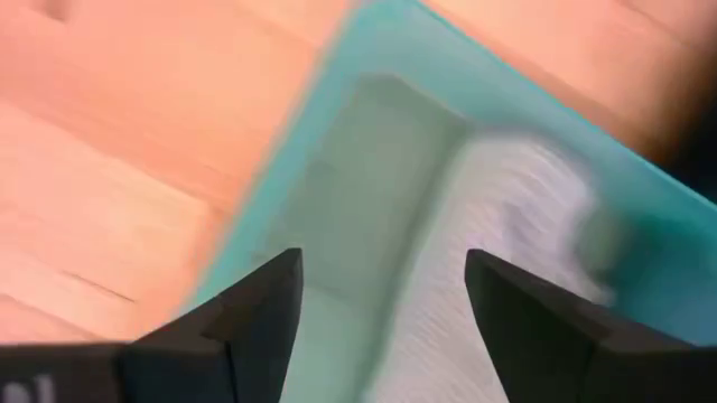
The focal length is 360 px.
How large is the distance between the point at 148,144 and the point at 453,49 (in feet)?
0.52

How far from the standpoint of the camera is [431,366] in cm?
19.3

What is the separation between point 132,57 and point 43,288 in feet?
0.44

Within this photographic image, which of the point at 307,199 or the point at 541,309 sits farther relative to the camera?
the point at 307,199

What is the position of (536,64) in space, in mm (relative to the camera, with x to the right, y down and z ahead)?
(88, -69, 179)

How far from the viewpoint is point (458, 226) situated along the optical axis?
184mm

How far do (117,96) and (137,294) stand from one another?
4.12 inches

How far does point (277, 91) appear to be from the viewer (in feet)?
0.59

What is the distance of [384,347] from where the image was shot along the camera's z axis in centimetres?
20.1

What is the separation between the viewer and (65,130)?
0.18 metres

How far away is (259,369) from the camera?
0.07 metres

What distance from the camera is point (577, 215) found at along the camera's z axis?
18.7 cm

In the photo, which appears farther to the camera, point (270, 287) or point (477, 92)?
point (477, 92)

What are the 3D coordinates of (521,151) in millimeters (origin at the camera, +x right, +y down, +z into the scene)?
(80, -25, 178)

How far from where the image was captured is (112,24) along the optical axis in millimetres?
174

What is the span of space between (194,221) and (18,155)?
0.310 ft

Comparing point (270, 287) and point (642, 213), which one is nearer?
point (270, 287)

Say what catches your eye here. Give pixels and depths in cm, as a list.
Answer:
- light grey towel [493, 234]: 18.2 cm
